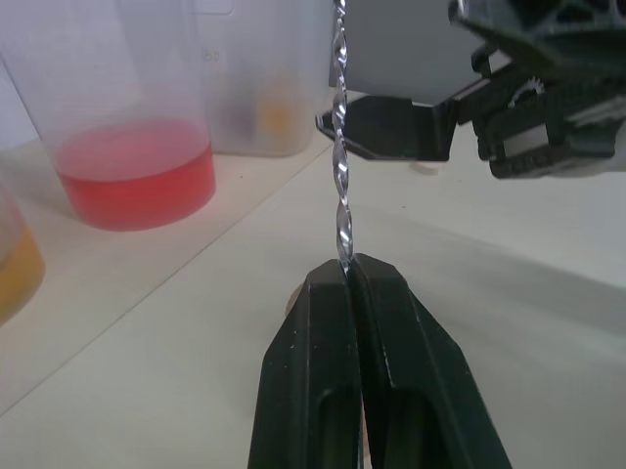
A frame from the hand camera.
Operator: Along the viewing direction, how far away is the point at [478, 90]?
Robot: 175 millimeters
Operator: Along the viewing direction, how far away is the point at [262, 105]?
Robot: 482 millimeters
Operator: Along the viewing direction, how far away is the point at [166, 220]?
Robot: 414 millimeters
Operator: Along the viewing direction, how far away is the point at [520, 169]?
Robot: 159 millimeters
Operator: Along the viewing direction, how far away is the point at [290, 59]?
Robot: 444 millimeters
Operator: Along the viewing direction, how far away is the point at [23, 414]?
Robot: 255 millimeters
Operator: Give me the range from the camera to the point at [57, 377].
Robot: 277 millimeters
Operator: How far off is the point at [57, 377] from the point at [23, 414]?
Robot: 28 millimeters
